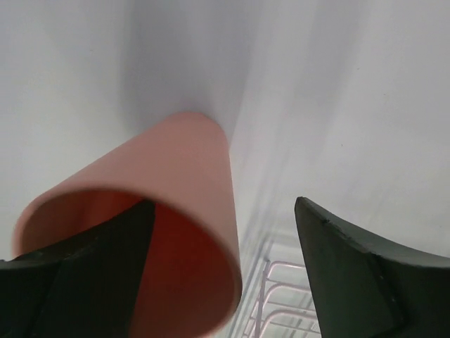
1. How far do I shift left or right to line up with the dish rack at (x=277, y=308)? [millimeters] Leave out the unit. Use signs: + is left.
-56
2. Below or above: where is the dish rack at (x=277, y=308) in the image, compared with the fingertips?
below
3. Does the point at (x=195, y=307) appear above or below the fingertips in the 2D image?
below
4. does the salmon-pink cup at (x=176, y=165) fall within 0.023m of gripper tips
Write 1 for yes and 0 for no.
0
